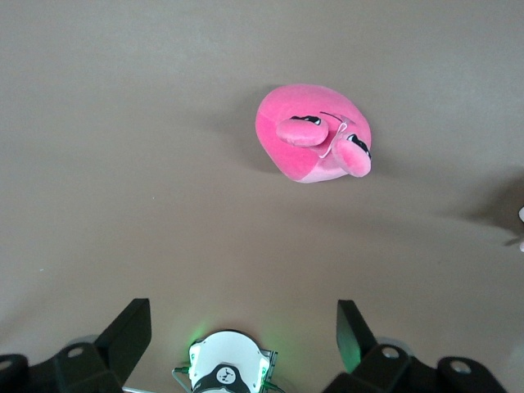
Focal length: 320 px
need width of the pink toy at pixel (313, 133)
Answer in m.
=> 0.163 meters
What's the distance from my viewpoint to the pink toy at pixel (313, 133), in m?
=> 0.362 meters
